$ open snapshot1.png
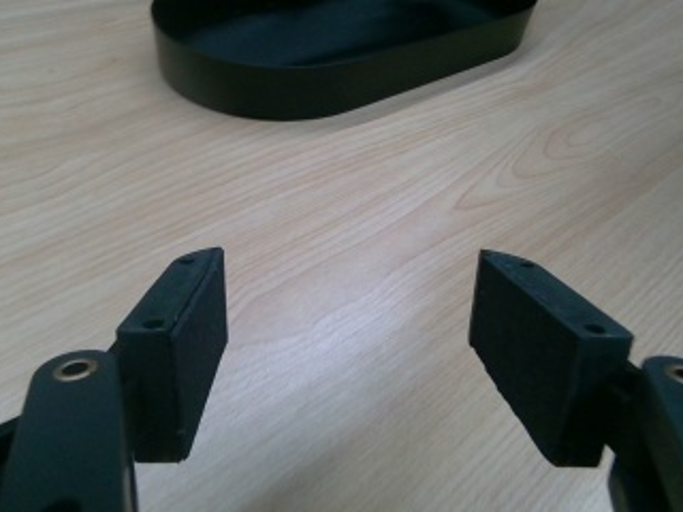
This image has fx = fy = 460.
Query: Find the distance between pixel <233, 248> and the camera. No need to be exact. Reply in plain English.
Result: Somewhere near 19 cm.
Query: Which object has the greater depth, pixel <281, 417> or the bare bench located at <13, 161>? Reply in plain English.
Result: That would be the bare bench located at <13, 161>.
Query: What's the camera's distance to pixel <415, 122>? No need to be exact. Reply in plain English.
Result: Close to 27 cm.
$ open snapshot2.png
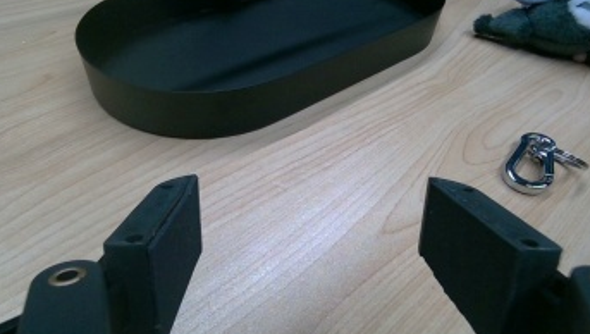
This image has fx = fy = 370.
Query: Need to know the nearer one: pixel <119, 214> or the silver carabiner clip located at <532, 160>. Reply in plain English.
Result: Pixel <119, 214> sits closer.
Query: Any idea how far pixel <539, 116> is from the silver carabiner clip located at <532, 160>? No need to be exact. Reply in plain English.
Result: Estimated: 5 cm.
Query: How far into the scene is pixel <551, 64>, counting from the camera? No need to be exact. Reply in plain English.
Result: 31 cm, roughly.
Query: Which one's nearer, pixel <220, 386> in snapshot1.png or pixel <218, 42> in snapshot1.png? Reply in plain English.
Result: Pixel <220, 386> in snapshot1.png, I think.
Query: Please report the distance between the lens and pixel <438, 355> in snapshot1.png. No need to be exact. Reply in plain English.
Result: The depth is 16 cm.
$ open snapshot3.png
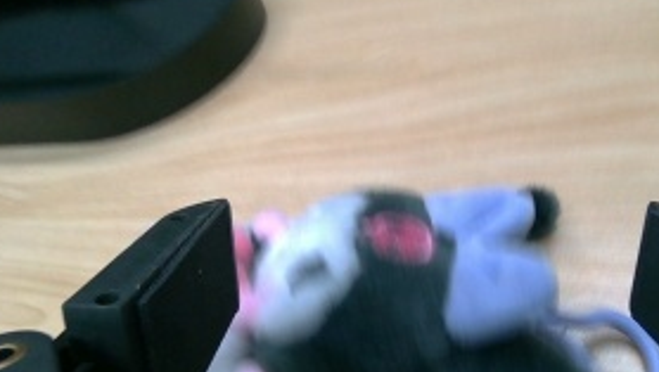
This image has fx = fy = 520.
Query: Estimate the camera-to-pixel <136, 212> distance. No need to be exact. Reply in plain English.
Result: 24 cm.
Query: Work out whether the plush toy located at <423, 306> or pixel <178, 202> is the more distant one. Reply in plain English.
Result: Pixel <178, 202>.
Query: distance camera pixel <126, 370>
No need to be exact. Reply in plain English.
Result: I'd say 7 cm.
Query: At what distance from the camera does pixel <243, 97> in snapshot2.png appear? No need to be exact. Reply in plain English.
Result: About 20 cm from the camera.
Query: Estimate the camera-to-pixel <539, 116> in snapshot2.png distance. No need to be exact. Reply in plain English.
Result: Pixel <539, 116> in snapshot2.png sits about 25 cm away.
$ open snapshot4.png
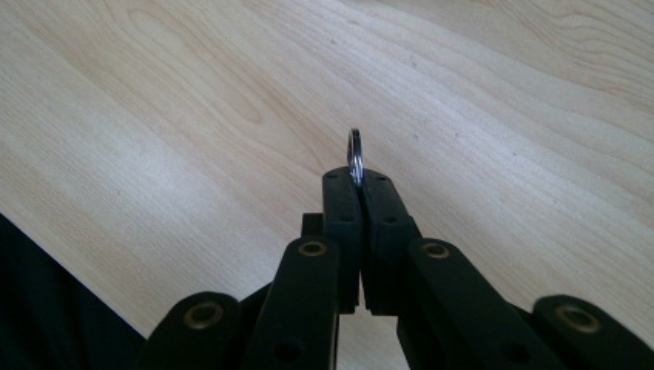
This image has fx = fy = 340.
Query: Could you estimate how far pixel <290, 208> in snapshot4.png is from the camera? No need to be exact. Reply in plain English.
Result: I'd estimate 19 cm.
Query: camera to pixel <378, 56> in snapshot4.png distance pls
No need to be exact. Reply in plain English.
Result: That's 19 cm.
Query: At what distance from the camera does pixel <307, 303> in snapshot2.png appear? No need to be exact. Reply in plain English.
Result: I'd estimate 15 cm.
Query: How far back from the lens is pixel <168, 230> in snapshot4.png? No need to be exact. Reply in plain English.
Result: About 19 cm from the camera.
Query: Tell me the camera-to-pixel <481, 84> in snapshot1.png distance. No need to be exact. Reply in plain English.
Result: Depth: 31 cm.
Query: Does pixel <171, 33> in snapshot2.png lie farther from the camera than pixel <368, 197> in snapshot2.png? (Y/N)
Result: Y
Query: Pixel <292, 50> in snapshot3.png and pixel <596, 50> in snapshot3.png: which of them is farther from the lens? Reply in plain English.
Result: Pixel <292, 50> in snapshot3.png is more distant.
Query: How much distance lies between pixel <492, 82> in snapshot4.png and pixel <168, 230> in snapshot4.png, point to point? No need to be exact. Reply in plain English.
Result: Roughly 20 cm in a straight line.
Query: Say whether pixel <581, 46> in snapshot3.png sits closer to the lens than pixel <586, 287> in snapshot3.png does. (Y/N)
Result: N
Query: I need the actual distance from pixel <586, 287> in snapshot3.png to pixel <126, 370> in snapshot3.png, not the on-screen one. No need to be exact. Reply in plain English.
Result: That's roughly 13 cm.
